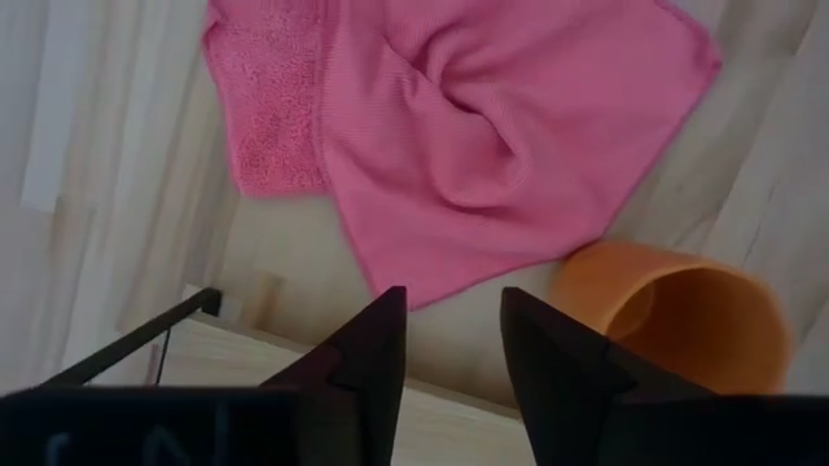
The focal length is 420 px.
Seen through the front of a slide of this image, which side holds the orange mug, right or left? Right.
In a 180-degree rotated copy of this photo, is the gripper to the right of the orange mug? Yes.
